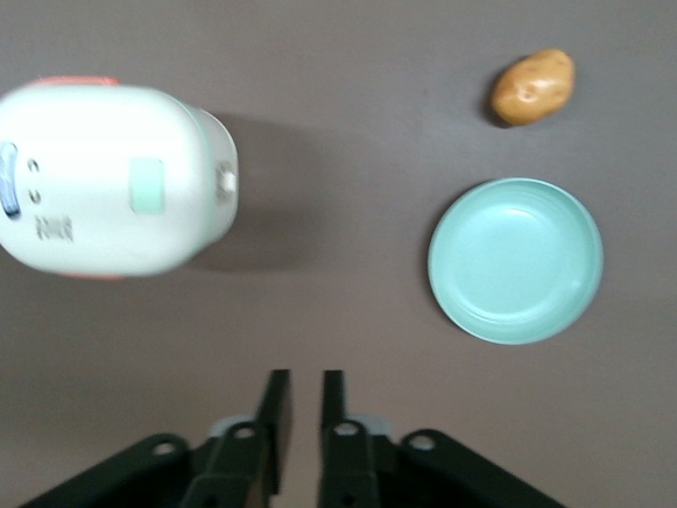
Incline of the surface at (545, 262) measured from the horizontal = 1°
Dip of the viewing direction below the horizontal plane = 79°
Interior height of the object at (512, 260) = 0.5 in
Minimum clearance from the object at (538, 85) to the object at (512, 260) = 2.4 in
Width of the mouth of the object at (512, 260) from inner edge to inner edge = 7.4 in
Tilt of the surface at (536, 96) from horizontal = 14°
